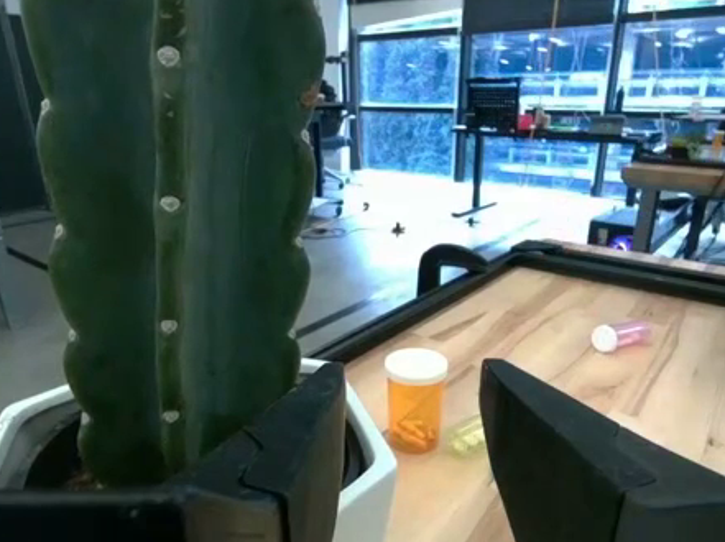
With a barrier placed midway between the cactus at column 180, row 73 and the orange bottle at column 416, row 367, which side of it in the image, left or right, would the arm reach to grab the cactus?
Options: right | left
left
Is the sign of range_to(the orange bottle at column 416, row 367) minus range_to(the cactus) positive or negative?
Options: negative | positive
positive
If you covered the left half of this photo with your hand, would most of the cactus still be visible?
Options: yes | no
no
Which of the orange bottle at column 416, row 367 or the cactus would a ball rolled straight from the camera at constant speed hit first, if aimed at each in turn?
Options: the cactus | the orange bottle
the cactus
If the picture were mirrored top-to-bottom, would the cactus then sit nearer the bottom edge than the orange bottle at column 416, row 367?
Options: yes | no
yes
